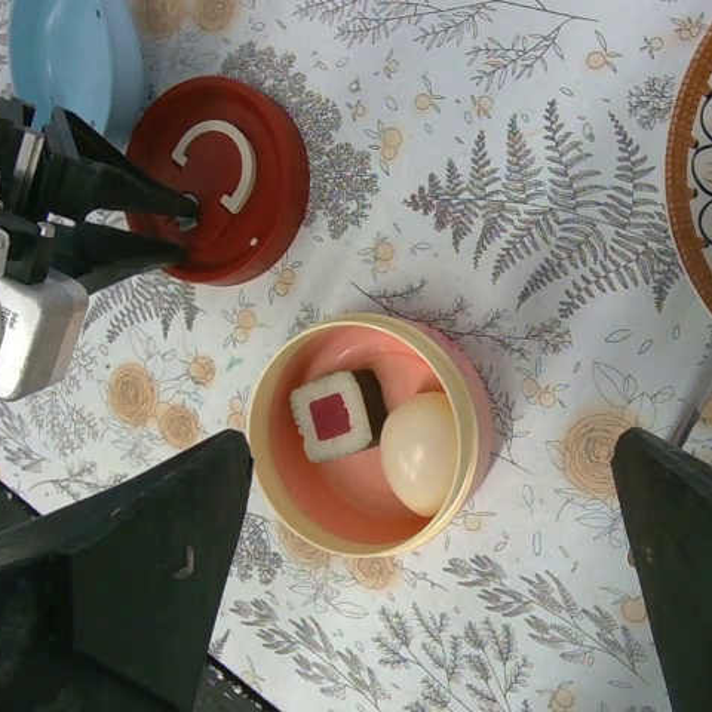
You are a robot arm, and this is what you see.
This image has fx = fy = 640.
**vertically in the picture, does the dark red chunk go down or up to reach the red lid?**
up

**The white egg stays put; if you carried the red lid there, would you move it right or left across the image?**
right

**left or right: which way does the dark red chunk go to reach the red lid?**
left

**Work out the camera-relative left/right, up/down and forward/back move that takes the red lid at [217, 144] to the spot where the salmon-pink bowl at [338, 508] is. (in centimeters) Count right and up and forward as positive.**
7.2, -19.5, -2.9

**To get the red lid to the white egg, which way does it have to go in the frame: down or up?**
down

